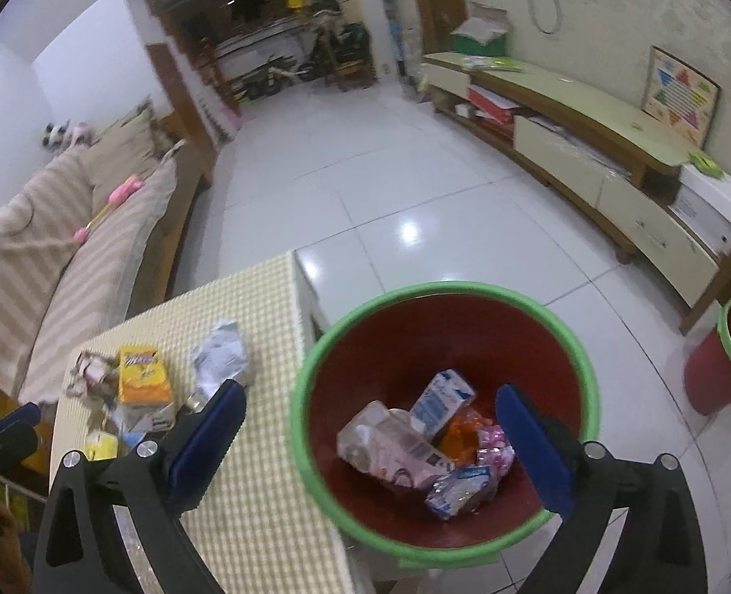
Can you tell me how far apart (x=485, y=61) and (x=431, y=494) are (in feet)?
5.127

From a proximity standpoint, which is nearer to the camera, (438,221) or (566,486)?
(566,486)

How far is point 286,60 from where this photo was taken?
3244 mm

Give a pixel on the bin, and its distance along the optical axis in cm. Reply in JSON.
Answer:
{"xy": [319, 484], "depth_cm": 19.4}

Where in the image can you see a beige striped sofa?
(50, 260)

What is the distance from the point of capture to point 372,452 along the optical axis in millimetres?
273

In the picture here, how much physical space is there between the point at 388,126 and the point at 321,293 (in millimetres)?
1294

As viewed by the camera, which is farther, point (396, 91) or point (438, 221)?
point (396, 91)

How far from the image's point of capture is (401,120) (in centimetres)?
172.1

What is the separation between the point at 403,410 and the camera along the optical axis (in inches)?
15.63

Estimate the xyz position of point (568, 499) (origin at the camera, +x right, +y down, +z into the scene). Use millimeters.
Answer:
(50, 50, 52)

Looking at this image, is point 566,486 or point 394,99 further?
point 394,99

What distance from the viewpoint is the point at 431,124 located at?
1615mm

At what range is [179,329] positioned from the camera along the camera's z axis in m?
0.372

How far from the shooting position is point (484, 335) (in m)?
0.313

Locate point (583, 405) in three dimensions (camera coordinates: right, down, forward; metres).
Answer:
(0.167, 0.083, 0.185)

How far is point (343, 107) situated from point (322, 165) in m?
1.030

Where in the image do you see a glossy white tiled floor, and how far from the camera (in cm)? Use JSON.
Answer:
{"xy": [370, 179], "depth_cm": 132.3}

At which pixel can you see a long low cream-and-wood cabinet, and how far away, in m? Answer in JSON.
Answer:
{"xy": [597, 159], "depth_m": 0.716}

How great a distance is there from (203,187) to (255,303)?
1.788m

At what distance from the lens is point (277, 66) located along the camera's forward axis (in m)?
3.258
